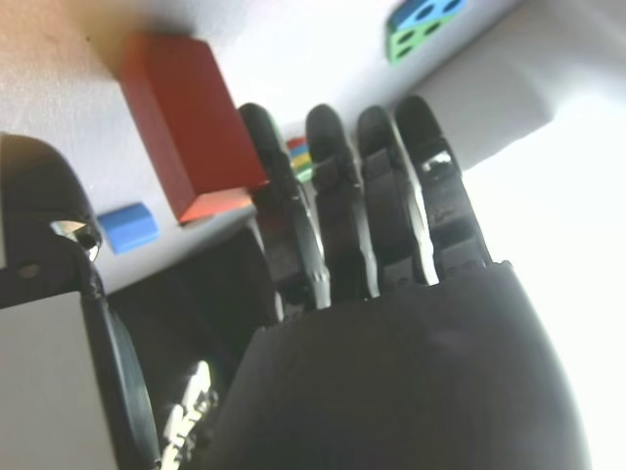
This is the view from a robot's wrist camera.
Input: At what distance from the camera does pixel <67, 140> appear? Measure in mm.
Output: 137 mm
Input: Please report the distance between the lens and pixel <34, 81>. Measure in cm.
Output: 10.0 cm
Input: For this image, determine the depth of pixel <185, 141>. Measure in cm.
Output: 10.3 cm
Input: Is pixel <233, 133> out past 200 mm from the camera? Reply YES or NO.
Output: NO
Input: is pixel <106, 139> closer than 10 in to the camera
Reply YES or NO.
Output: YES
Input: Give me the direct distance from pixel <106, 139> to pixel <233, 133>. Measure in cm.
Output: 8.5 cm
